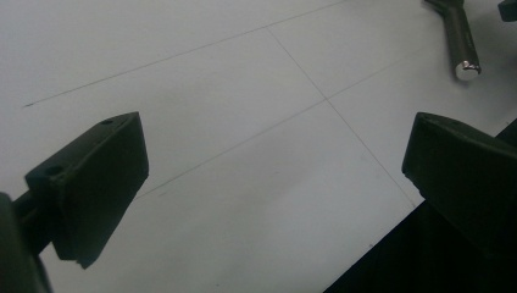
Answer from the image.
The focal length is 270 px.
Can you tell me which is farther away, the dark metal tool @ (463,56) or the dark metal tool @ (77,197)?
The dark metal tool @ (463,56).
